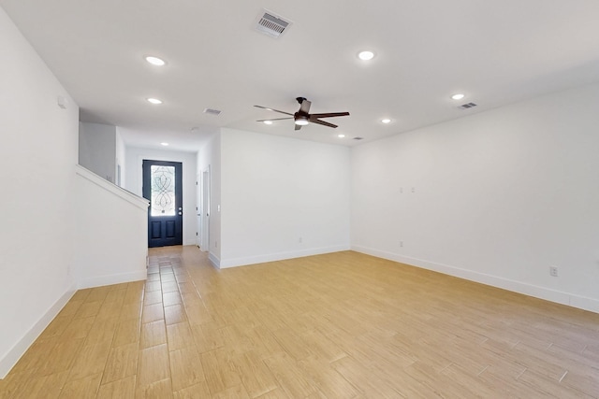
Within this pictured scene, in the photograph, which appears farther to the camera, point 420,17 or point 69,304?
point 69,304

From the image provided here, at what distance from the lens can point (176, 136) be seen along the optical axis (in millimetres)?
5805

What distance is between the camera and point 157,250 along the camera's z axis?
6.80 metres

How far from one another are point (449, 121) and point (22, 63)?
582cm

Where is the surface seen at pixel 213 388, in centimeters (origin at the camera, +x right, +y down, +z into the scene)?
(-62, 138, 183)

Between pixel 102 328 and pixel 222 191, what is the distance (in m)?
2.92

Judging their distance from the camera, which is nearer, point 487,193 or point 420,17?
point 420,17

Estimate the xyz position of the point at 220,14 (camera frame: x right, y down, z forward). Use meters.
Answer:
(-0.63, -1.47, 1.98)

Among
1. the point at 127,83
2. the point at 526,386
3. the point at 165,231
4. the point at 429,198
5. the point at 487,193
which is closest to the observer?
the point at 526,386

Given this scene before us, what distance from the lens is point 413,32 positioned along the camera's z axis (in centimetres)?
217

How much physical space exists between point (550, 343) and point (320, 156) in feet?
16.7

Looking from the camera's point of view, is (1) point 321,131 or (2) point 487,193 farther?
(1) point 321,131

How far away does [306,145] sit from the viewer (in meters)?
6.20

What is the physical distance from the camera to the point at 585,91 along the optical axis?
10.6ft

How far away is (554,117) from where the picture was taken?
347 cm

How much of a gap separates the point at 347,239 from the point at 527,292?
12.5ft

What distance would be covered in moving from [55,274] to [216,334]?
7.11ft

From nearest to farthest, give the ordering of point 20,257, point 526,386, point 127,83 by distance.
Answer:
point 526,386 → point 20,257 → point 127,83

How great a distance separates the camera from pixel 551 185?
350 centimetres

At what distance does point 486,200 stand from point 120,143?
7378 mm

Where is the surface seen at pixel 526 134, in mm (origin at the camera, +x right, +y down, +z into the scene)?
(3375, -974, 3729)

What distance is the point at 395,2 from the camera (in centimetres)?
185

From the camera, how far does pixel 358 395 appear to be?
1766 mm
